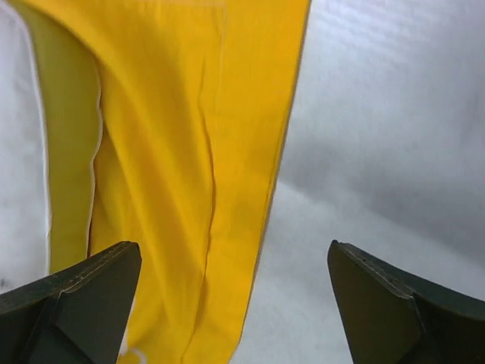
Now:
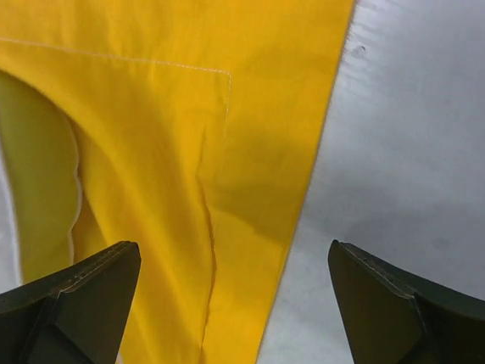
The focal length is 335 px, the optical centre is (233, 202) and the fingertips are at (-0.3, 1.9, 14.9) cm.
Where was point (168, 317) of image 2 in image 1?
[174, 244]
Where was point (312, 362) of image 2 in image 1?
[304, 283]
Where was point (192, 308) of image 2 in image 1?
[195, 234]
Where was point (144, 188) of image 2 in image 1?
[154, 115]
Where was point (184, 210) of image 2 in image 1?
[188, 136]
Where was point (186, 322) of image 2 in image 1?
[191, 248]
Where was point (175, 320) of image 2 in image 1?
[181, 247]
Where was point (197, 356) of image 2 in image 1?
[200, 284]
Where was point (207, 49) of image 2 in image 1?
out of view
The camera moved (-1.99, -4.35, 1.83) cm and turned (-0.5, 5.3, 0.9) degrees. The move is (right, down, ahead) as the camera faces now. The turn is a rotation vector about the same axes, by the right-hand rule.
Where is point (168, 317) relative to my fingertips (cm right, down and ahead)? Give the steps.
In image 1: (174, 244)
Lens distortion: small
Corrected for the turn = (174, 244) rotated by (0.5, -5.3, -0.9) degrees = (142, 243)
Disparity in y = 243 - 317 = -74 px
Pixels from centre = 243 - 202 = 41 px
Depth = (focal length × move down - pixels from centre × move ahead) / disparity = (335 × (-4.35) - 41 × 1.83) / (-74) = (-1457.25 - 75.03) / (-74) = -1532.28 / (-74) = 20.7 cm
Right of the camera = (x - centre x) × depth / focal length = (168 - 233) × 20.7 / 335 = -4.0 cm
Down from the camera = (y - centre y) × depth / focal length = (317 - 202) × 20.7 / 335 = 7.1 cm
Offset = (right, down, depth) - fingertips = (-4.0, 7.1, 20.7) - (-0.3, 1.9, 14.9) = (-3.7, 5.2, 5.8) cm
If I closed now, would that point be between the fingertips? no
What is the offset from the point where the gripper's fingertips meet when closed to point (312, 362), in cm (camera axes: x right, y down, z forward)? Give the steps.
In image 1: (304, 283)
Lens distortion: small
Corrected for the turn = (304, 283) rotated by (0.5, -5.3, -0.9) degrees = (273, 278)
Disparity in y = 278 - 362 = -84 px
Pixels from centre = 278 - 202 = 76 px
Depth = (focal length × move down - pixels from centre × move ahead) / disparity = (335 × (-4.35) - 76 × 1.83) / (-84) = (-1457.25 - 139.08) / (-84) = -1596.33 / (-84) = 19.0 cm
Right of the camera = (x - centre x) × depth / focal length = (312 - 233) × 19.0 / 335 = 4.5 cm
Down from the camera = (y - centre y) × depth / focal length = (362 - 202) × 19.0 / 335 = 9.1 cm
Offset = (right, down, depth) - fingertips = (4.5, 9.1, 19.0) - (-0.3, 1.9, 14.9) = (4.8, 7.2, 4.1) cm
If I closed now, would that point be between the fingertips? no
